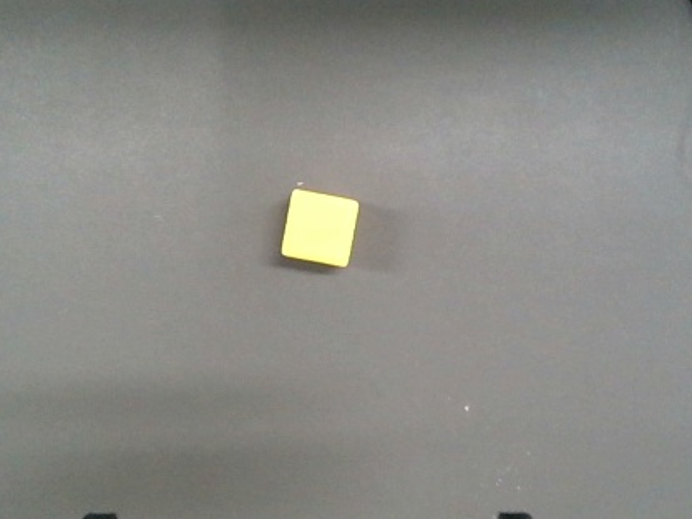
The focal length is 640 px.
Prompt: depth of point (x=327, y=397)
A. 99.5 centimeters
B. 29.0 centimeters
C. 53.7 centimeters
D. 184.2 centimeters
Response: C. 53.7 centimeters

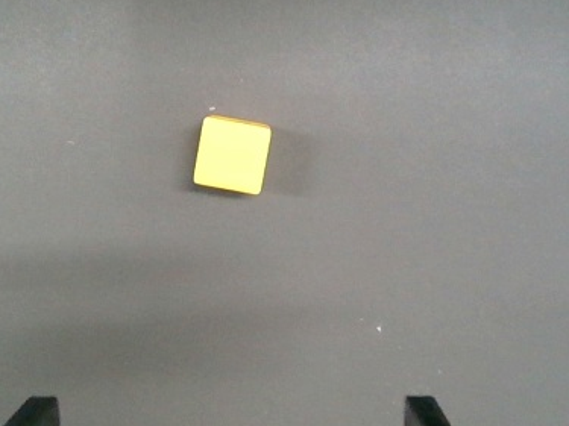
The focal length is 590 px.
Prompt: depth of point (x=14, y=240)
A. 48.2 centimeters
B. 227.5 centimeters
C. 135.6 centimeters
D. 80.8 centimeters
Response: A. 48.2 centimeters

